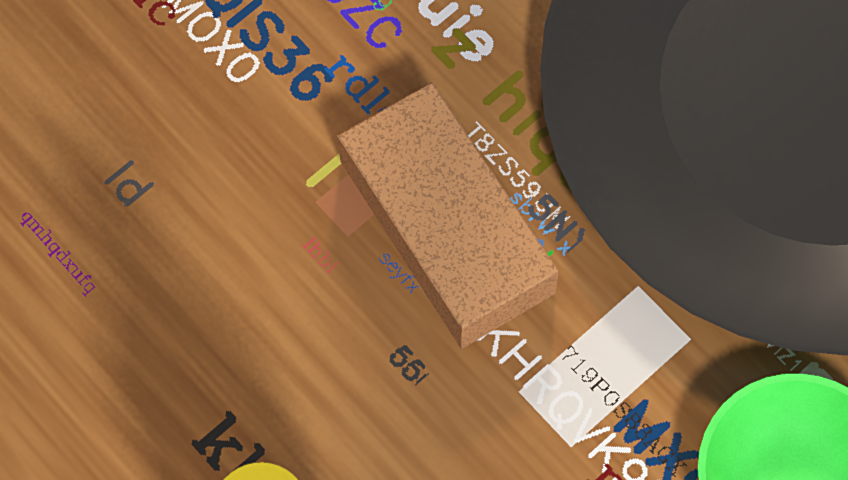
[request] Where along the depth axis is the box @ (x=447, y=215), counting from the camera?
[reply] 887 mm
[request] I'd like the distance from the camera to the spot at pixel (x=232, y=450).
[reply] 888 mm
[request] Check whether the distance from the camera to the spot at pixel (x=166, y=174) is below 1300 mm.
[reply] yes
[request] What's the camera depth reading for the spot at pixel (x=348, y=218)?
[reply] 922 mm
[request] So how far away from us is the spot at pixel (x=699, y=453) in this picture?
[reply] 859 mm
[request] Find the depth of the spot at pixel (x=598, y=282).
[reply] 911 mm
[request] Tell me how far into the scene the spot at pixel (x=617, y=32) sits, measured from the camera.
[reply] 938 mm
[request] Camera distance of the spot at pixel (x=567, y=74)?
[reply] 925 mm
